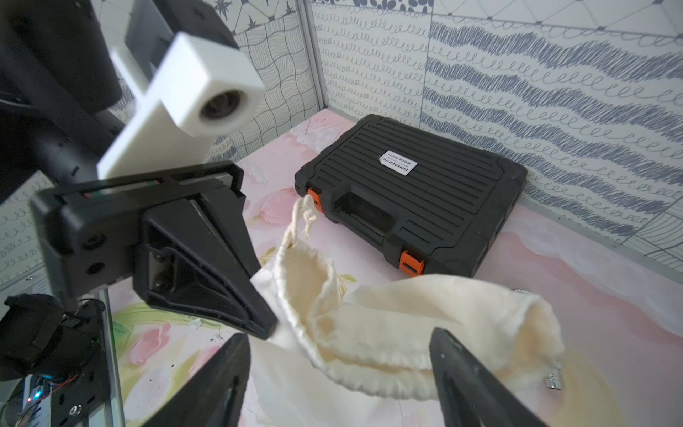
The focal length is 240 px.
claw tip to the black case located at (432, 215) distance (cm): 33.2
